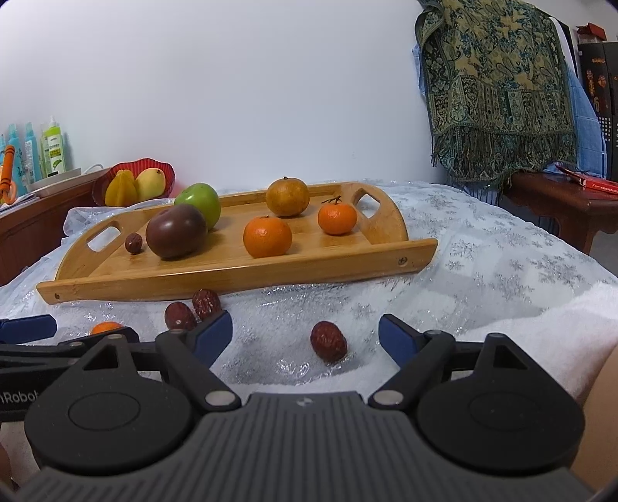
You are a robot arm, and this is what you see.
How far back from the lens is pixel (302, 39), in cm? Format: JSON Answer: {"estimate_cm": 62.9}
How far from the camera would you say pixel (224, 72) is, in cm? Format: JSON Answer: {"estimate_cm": 65.2}
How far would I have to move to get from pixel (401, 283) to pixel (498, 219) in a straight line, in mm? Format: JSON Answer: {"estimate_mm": 250}
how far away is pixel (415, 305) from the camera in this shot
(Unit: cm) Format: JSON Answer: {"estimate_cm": 19.3}
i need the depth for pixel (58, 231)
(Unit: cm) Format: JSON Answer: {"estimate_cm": 45.6}
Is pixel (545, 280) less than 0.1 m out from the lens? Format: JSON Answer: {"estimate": false}
